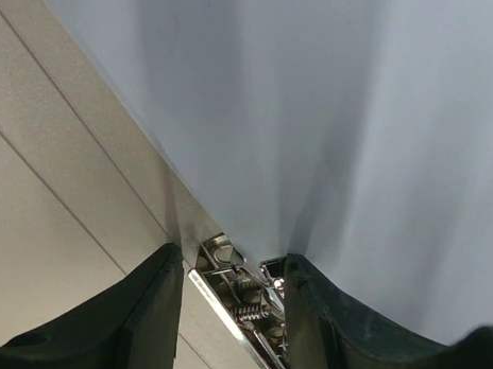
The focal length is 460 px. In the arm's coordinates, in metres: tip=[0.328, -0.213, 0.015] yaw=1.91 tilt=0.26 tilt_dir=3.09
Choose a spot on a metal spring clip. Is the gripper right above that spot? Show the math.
Metal spring clip: pixel (249, 303)
Where the gripper would land: (230, 259)
Gap right in the image ≈ 0.007 m
Gap up in the image ≈ -0.020 m
Image right, in the arm's axes = (cos(yaw), sin(yaw)) = (cos(1.91), sin(1.91)) = (-0.333, 0.943)
Image up, in the arm's axes = (-sin(yaw), cos(yaw)) = (-0.943, -0.333)
Move = gap right · image right + gap up · image up = 0.007 · (-0.333, 0.943) + (-0.020) · (-0.943, -0.333) = (0.017, 0.013) m
New position = tip + move = (0.328, -0.213) + (0.017, 0.013) = (0.345, -0.200) m
Length of the move = √(0.017² + 0.013²) = 0.021 m
Lined up (within 0.02 m)? 0.021 ≥ 0.02, so no
